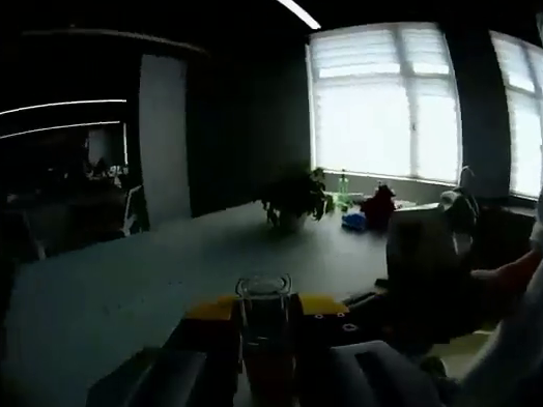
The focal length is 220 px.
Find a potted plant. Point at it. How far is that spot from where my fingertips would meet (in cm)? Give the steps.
Where the fingertips would meet: pixel (250, 278), depth ≈ 12.4 cm
Potted plant: pixel (297, 197), depth ≈ 100.0 cm
Ahead = object depth - fingertip depth = 100.0 - 12.4 = 87.6 cm
Right of the fingertips ≈ 20.1 cm
Down from the fingertips ≈ -3.8 cm
Distance = √(ahead² + right² + down²) = √(87.6² + 20.1² + (-3.8)²) = 90.0 cm
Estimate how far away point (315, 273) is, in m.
0.700
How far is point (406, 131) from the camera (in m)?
1.795
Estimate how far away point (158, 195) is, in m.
2.783
